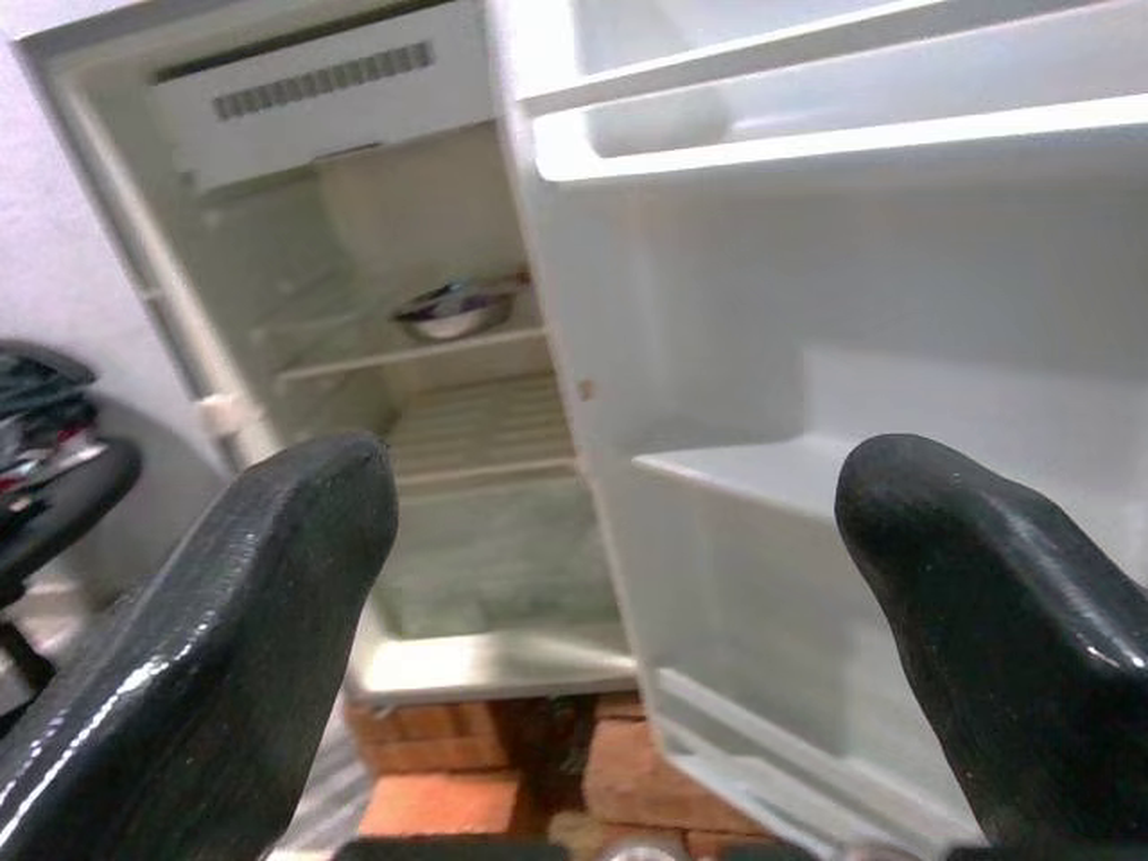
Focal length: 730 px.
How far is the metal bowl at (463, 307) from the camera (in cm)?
81.0
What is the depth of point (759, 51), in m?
0.33
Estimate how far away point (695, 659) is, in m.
0.65
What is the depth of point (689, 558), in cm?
60.0
